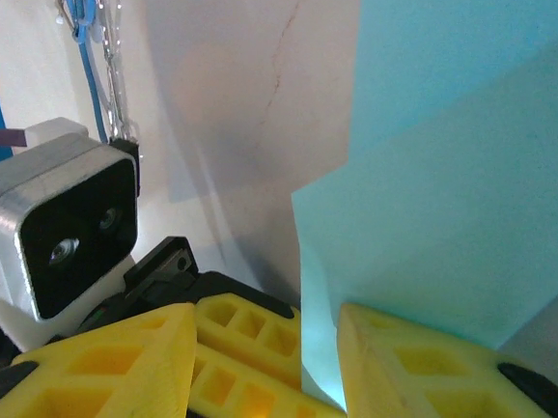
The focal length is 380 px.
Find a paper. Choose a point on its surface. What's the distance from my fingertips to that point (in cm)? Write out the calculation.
Where the fingertips would meet: at (267, 322), depth ≈ 9.4 cm
Paper: at (440, 230), depth ≈ 8.2 cm
Ahead = object depth - fingertip depth = 8.2 - 9.4 = -1.2 cm
Right of the fingertips ≈ 3.7 cm
Down from the fingertips ≈ -2.4 cm
Distance = √(ahead² + right² + down²) = √((-1.2)² + 3.7² + (-2.4)²) = 4.6 cm
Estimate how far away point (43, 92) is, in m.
0.620
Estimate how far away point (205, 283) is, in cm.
14.7
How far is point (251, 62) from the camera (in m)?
0.143
